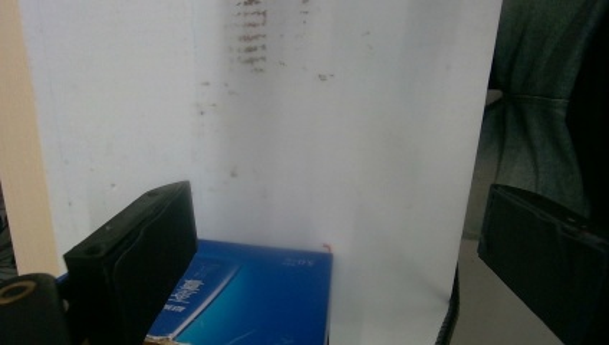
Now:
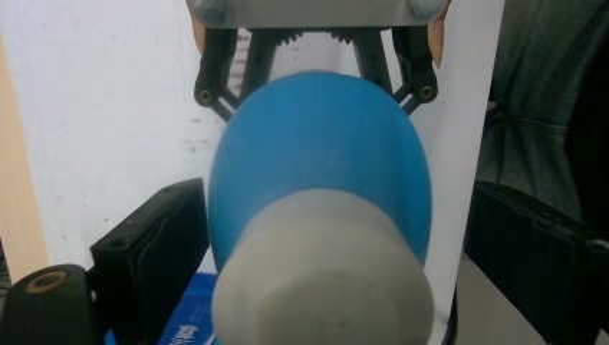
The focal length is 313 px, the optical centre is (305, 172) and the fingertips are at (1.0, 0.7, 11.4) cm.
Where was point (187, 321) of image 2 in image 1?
[192, 276]
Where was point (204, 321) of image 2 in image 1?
[209, 277]
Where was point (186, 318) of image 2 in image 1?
[191, 274]
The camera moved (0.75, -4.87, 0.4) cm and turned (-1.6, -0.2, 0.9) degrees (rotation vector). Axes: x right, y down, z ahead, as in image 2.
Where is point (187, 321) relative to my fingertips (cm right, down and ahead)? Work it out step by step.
In image 1: (192, 276)
Lens distortion: small
Corrected for the turn = (192, 276) rotated by (1.6, 0.2, -0.9) degrees = (196, 268)
Disparity in y = 268 - 321 = -53 px
Pixels from centre = 268 - 172 = 96 px
Depth = (focal length * move down - pixels from centre * move ahead) / disparity = (313 * (-4.87) - 96 * 0.4) / (-53) = (-1524.31 - 38.4) / (-53) = -1562.71 / (-53) = 29.5 cm
Right of the camera ~ -11.2 cm
Down from the camera ~ 14.1 cm
From the fingertips = (right, down, depth) - fingertips = (-11.2, 14.1, 29.5) - (1.0, 0.7, 11.4) = (-12.2, 13.4, 18.1) cm
Between the fingers? no
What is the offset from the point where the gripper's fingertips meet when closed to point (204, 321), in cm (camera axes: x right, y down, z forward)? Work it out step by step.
In image 1: (209, 277)
Lens distortion: small
Corrected for the turn = (209, 277) rotated by (1.6, 0.2, -0.9) degrees = (213, 269)
Disparity in y = 269 - 321 = -52 px
Pixels from centre = 269 - 172 = 97 px
Depth = (focal length * move down - pixels from centre * move ahead) / disparity = (313 * (-4.87) - 97 * 0.4) / (-52) = (-1524.31 - 38.8) / (-52) = -1563.11 / (-52) = 30.1 cm
Right of the camera = (x - centre x) * depth / focal length = (204 - 305) * 30.1 / 313 = -9.7 cm
Down from the camera = (y - centre y) * depth / focal length = (321 - 172) * 30.1 / 313 = 14.3 cm
From the fingertips = (right, down, depth) - fingertips = (-9.7, 14.3, 30.1) - (1.0, 0.7, 11.4) = (-10.7, 13.6, 18.7) cm
Between the fingers? no
